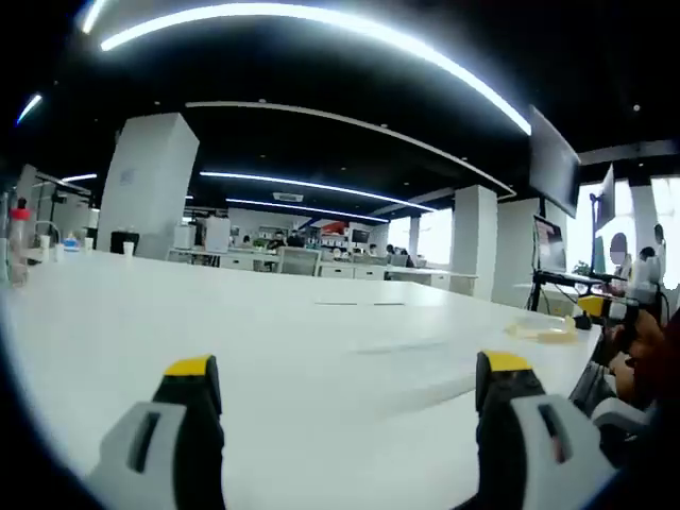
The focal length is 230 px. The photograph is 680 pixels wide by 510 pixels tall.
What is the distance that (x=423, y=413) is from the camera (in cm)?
16.0

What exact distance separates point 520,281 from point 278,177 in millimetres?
5952

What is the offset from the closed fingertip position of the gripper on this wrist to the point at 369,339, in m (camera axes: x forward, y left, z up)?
(0.240, -0.045, -0.097)

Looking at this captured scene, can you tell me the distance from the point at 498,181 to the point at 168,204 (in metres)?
5.762

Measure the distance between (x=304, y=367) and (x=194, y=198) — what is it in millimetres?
6116

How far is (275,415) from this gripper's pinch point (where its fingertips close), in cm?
10.4

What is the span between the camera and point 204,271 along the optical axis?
2.877 ft

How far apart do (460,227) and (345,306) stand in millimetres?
4561

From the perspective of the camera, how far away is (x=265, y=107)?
7.779 ft

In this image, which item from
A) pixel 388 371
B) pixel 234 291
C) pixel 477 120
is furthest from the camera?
pixel 477 120

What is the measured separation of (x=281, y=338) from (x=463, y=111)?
3.008 metres

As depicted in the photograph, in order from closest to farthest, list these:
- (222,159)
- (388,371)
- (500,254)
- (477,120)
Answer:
(388,371)
(477,120)
(222,159)
(500,254)

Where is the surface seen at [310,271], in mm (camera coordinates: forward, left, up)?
(2380, 361, -191)

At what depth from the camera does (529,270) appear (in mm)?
3623

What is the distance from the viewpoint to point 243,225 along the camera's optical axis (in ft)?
16.409

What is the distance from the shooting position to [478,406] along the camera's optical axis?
6.7cm

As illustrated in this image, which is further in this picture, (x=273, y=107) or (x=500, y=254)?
(x=500, y=254)

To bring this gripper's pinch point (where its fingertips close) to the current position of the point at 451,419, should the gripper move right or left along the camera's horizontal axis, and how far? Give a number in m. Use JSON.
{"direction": "right", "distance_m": 0.101}

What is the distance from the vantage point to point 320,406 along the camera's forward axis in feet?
0.557

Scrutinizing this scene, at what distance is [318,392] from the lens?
193 mm

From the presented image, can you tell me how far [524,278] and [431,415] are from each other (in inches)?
208.47

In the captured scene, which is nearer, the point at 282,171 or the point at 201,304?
the point at 201,304

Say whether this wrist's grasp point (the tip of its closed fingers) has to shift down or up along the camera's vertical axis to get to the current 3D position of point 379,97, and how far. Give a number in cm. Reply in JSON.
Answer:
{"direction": "up", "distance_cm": 188.3}

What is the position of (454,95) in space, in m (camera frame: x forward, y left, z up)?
(1.831, -1.246, 1.799)

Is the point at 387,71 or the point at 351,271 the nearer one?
the point at 387,71

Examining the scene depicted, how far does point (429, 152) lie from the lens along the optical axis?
324.1 cm

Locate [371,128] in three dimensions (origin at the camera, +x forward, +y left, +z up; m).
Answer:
(2.656, -0.362, 1.689)
